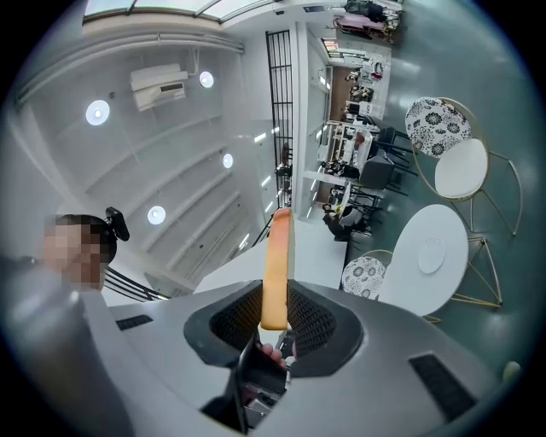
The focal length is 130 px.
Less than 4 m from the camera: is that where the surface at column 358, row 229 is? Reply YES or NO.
YES
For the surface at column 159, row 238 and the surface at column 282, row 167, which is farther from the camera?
The surface at column 282, row 167
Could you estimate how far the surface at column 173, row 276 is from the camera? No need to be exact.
3.9 m
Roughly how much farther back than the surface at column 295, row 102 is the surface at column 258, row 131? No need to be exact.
1.3 m
